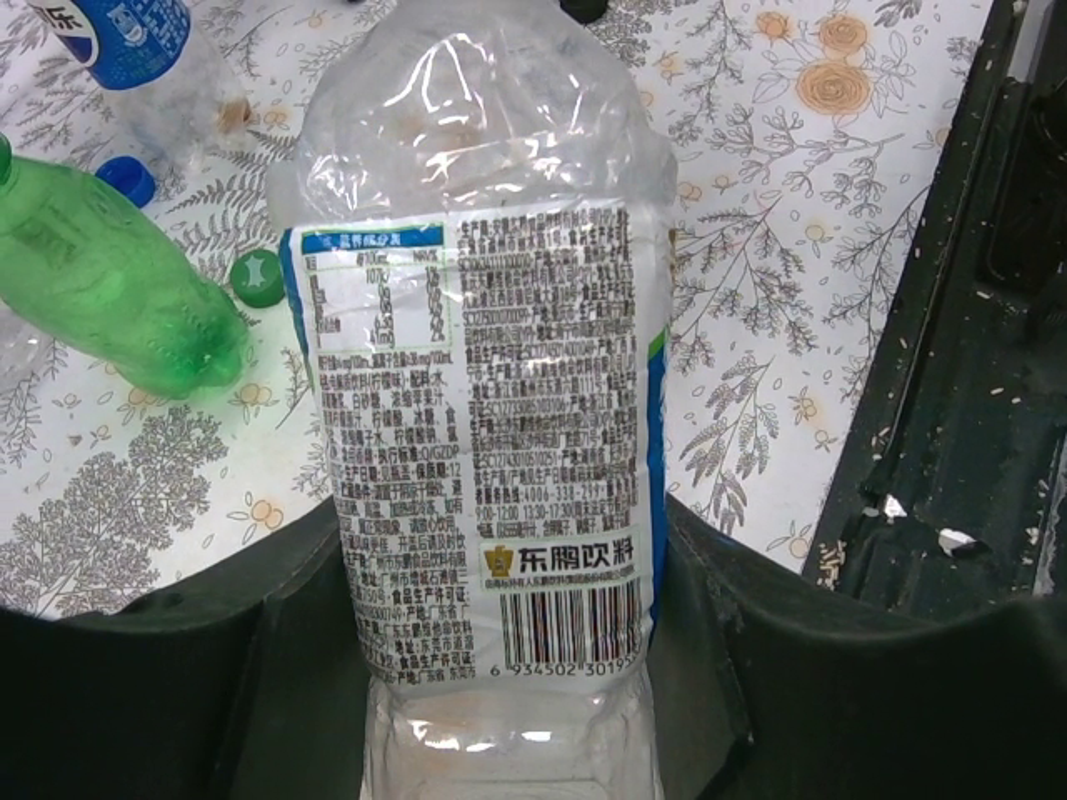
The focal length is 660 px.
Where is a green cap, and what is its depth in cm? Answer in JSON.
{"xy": [257, 284], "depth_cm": 33.5}
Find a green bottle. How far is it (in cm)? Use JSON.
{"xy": [90, 270], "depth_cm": 23.1}
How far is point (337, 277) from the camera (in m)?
0.09
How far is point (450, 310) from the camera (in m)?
0.09
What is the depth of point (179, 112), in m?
0.34
